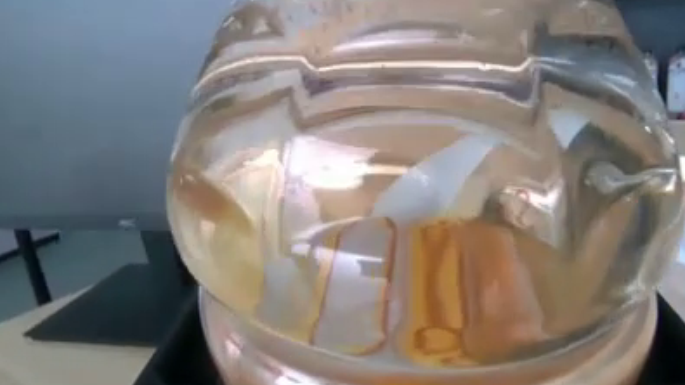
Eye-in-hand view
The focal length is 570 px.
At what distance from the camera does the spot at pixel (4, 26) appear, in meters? Close to 0.701 m.
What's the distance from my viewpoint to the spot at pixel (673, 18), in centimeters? 184.9 cm, roughly.
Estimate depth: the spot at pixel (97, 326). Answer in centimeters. 63.9 cm from the camera.
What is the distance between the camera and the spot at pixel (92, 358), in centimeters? It's roughly 59.2 cm from the lens.
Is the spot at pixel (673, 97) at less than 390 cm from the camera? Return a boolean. true
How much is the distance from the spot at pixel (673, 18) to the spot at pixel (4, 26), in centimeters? 191.5 cm or so.
